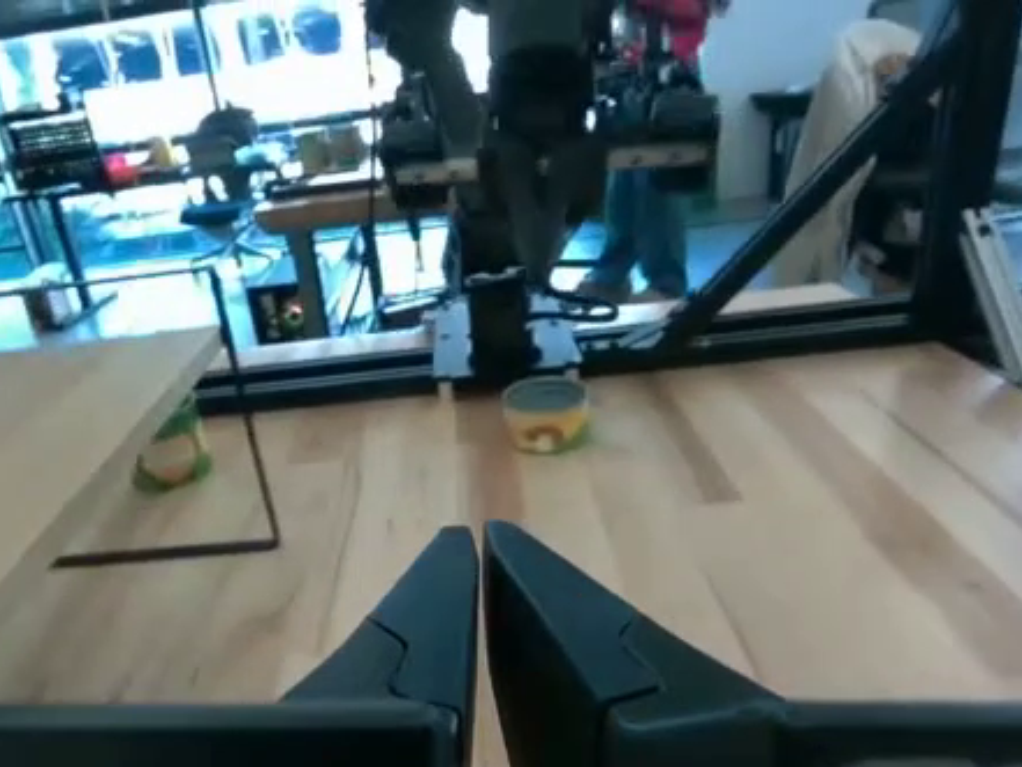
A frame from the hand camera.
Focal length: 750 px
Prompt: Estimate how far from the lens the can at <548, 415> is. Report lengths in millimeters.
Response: 533

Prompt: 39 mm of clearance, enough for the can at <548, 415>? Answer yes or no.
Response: no

